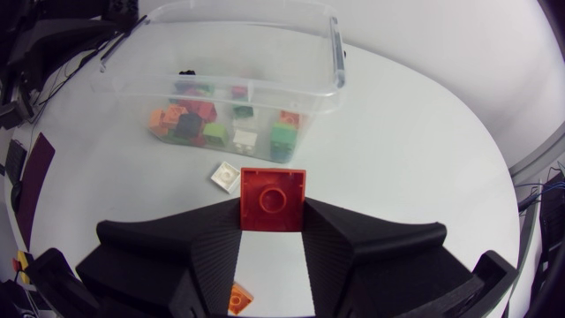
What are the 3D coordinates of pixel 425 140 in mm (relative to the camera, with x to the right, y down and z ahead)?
(309, -18, 325)

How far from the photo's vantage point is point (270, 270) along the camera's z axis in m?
0.228

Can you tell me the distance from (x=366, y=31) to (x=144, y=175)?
1.939 ft

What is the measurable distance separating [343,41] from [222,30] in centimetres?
35.6

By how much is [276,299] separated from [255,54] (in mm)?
359

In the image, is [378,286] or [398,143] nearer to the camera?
[378,286]

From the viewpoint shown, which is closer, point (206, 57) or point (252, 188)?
point (252, 188)

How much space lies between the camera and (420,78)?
0.417 m

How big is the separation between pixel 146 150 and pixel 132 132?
64mm

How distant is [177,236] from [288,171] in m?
0.058

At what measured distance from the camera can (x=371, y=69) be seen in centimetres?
41.3

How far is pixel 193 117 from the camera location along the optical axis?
21.1cm

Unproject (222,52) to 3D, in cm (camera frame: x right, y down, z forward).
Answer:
(-8.7, -16.0, 29.9)

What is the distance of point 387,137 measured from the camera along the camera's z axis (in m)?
0.325

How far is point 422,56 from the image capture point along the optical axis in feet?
1.309

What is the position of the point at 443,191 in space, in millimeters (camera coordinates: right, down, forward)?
(320, 80, 274)

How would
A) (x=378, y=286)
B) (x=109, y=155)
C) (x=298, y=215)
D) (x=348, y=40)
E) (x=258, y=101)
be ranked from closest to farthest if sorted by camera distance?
(x=378, y=286), (x=298, y=215), (x=258, y=101), (x=109, y=155), (x=348, y=40)

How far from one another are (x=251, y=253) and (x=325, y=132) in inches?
8.65

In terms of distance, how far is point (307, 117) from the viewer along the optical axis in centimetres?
17.4

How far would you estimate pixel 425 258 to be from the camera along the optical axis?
0.037 meters

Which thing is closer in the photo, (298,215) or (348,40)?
(298,215)

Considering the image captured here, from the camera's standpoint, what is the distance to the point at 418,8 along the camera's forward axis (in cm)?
29.1

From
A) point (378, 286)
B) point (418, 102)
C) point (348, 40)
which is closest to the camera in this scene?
point (378, 286)
